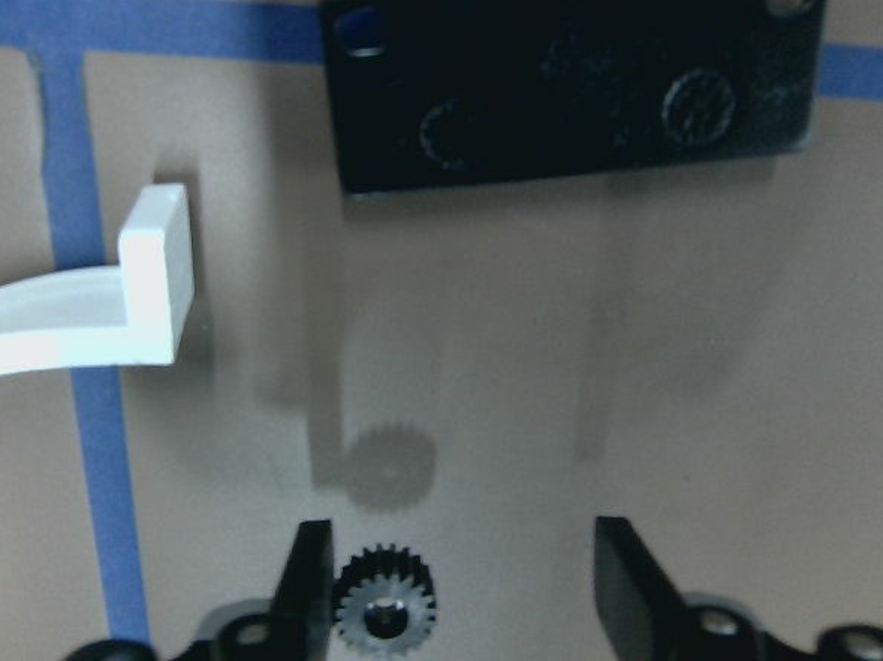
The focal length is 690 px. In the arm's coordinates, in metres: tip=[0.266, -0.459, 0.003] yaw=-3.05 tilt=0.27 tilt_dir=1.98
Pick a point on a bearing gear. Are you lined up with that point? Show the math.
Bearing gear: pixel (385, 613)
Spot straight below the gripper: (453, 516)
Gap right in the picture ≈ -0.019 m
Gap up in the picture ≈ -0.005 m
Picture right, in the arm's axes = (cos(yaw), sin(yaw)) = (cos(-3.05), sin(-3.05)) = (-0.996, -0.091)
Picture up, in the arm's axes = (-sin(yaw), cos(yaw)) = (0.091, -0.996)
Move = gap right × picture right + gap up × picture up = -0.019 × (-0.996, -0.091) + (-0.005) × (0.091, -0.996) = (0.018, 0.007) m
Target = tip + move = (0.266, -0.459) + (0.018, 0.007) = (0.284, -0.452) m
Length of the move = √(0.018² + 0.007²) = 0.019 m
Lined up (within 0.02 m)? 0.019 < 0.02, so yes
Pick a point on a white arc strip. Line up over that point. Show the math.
White arc strip: pixel (74, 311)
Spot straight below the gripper: (453, 516)
Gap right in the picture ≈ -0.072 m
Gap up in the picture ≈ 0.068 m
Picture right, in the arm's axes = (cos(yaw), sin(yaw)) = (cos(-3.05), sin(-3.05)) = (-0.996, -0.091)
Picture up, in the arm's axes = (-sin(yaw), cos(yaw)) = (0.091, -0.996)
Move = gap right × picture right + gap up × picture up = -0.072 × (-0.996, -0.091) + 0.068 × (0.091, -0.996) = (0.078, -0.061) m
Target = tip + move = (0.266, -0.459) + (0.078, -0.061) = (0.344, -0.520) m
Length of the move = √(0.078² + (-0.061)²) = 0.099 m
Lined up before moving (within 0.02 m)? 0.099 ≥ 0.02, so no
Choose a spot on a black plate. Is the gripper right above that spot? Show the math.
Black plate: pixel (570, 71)
Spot straight below the gripper: (453, 516)
Gap right in the picture ≈ 0.018 m
Gap up in the picture ≈ 0.106 m
Picture right, in the arm's axes = (cos(yaw), sin(yaw)) = (cos(-3.05), sin(-3.05)) = (-0.996, -0.091)
Picture up, in the arm's axes = (-sin(yaw), cos(yaw)) = (0.091, -0.996)
Move = gap right × picture right + gap up × picture up = 0.018 × (-0.996, -0.091) + 0.106 × (0.091, -0.996) = (-0.008, -0.107) m
Target = tip + move = (0.266, -0.459) + (-0.008, -0.107) = (0.258, -0.566) m
Length of the move = √((-0.008)² + (-0.107)²) = 0.107 m
Lined up (within 0.02 m)? 0.107 ≥ 0.02, so no
